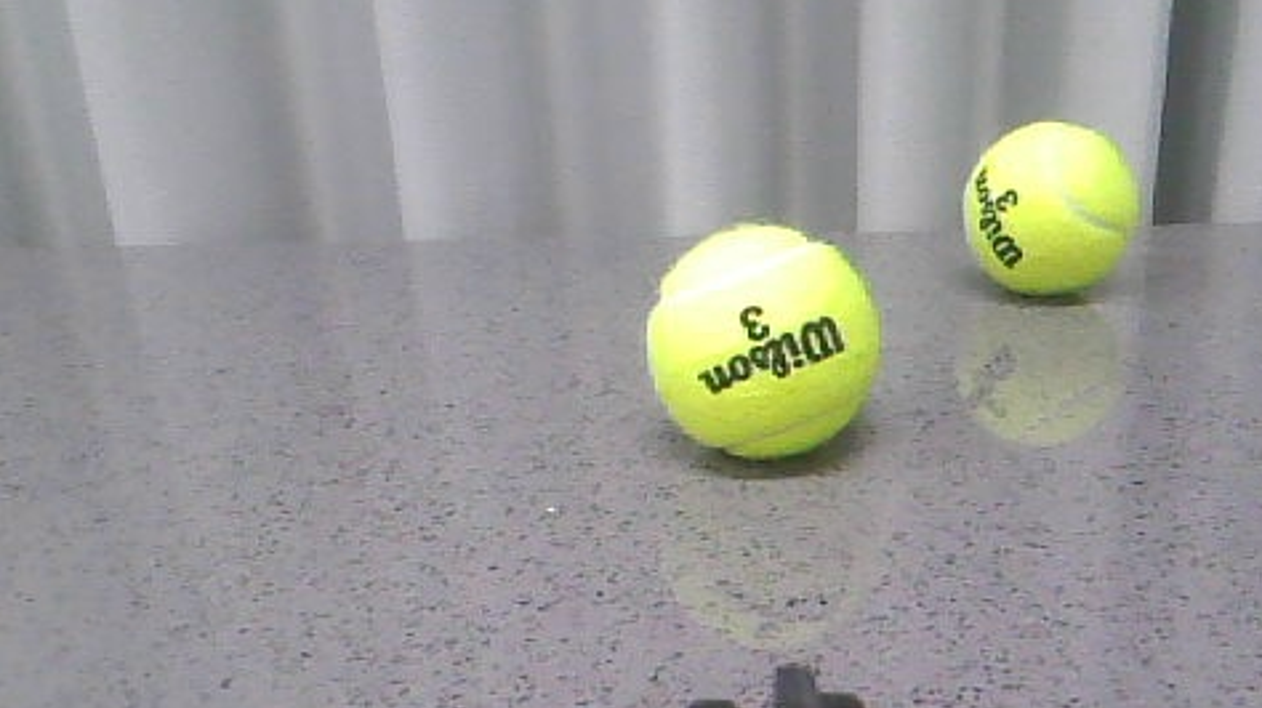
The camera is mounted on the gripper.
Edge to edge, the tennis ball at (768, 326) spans 62 millimetres.
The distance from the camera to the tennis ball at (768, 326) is 338 millimetres.
